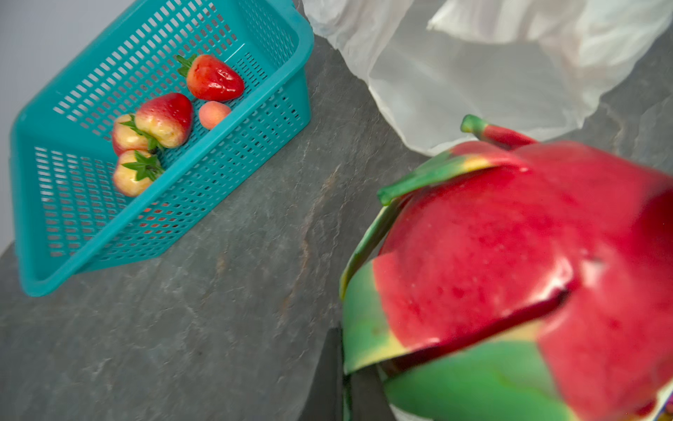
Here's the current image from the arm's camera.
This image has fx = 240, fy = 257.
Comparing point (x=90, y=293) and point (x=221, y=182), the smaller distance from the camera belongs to point (x=221, y=182).
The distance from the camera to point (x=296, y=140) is 0.31 m.
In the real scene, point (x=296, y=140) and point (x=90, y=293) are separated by 0.36 m, point to point.
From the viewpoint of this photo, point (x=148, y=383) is 0.28 m away.
